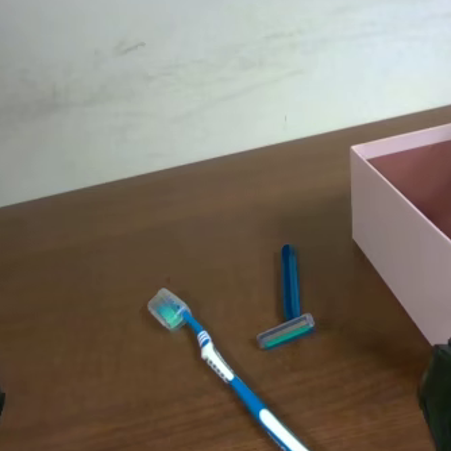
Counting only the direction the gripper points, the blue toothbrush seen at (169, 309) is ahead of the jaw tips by 21.4 centimeters.
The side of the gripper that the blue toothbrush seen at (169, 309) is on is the left.
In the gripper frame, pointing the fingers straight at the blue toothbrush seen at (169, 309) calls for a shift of 3.6 centimeters to the left and 15.2 centimeters down.
